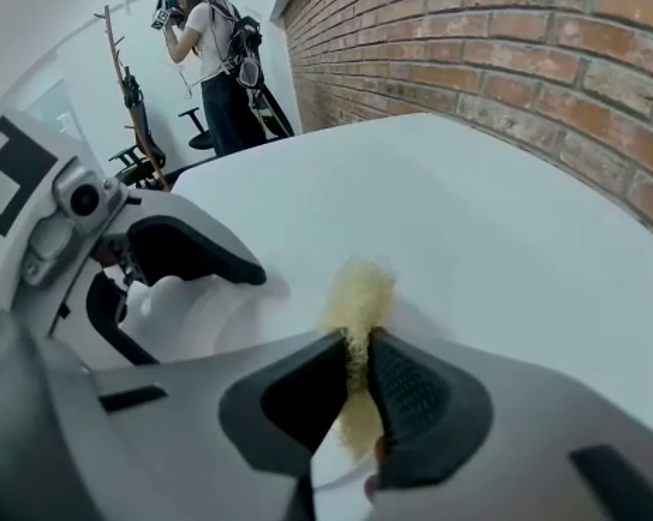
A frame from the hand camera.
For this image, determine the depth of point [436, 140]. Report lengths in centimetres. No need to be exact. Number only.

31

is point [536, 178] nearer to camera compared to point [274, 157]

Yes

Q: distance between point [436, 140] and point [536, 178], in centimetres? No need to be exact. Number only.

18

